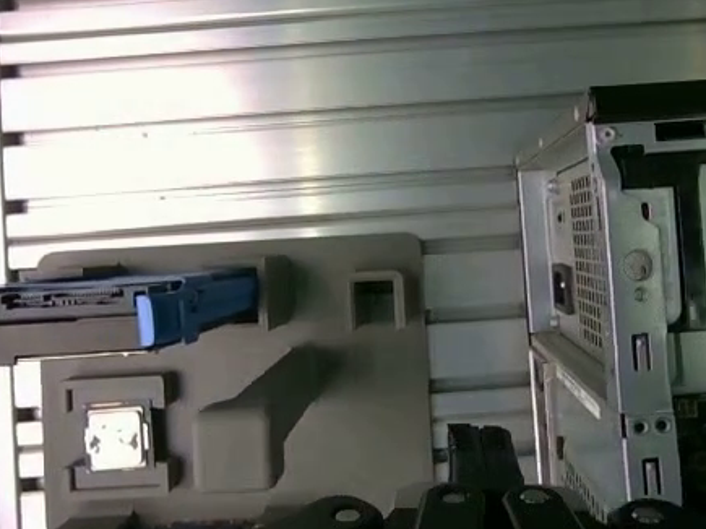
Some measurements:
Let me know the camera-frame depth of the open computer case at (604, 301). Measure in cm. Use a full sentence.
The estimated depth of the open computer case at (604, 301) from the camera is 20.5 cm.

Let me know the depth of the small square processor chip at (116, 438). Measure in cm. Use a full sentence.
The estimated depth of the small square processor chip at (116, 438) from the camera is 34.5 cm.

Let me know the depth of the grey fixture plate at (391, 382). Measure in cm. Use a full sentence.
The estimated depth of the grey fixture plate at (391, 382) from the camera is 36.3 cm.

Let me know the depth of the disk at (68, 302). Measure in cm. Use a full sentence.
The estimated depth of the disk at (68, 302) from the camera is 21.5 cm.

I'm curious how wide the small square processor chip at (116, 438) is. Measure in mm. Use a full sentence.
The breadth of the small square processor chip at (116, 438) is about 34 mm.

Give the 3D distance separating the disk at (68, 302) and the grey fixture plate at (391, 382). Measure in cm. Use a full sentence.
Measured point to point, the disk at (68, 302) and the grey fixture plate at (391, 382) are 19.0 cm apart.

